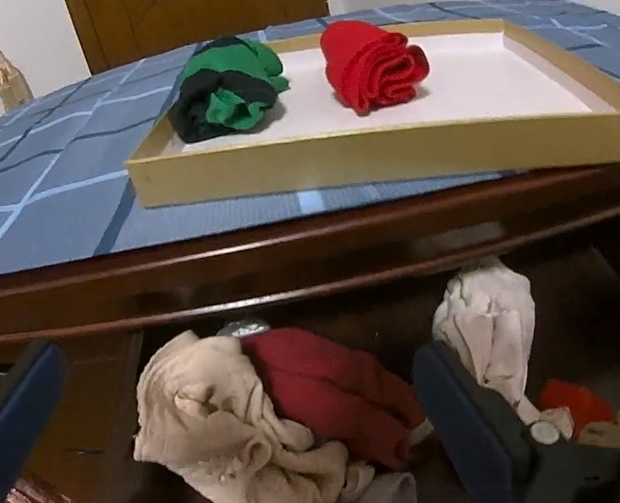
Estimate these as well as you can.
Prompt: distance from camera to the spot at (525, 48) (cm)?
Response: 32.4 cm or so.

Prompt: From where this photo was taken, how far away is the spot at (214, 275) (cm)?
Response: I'd say 19.5 cm.

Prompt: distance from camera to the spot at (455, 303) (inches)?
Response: Approximately 11.1 in.

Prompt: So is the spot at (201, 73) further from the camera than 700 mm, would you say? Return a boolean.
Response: false

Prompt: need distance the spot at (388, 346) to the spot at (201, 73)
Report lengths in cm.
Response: About 24.3 cm apart.

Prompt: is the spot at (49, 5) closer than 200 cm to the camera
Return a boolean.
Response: true

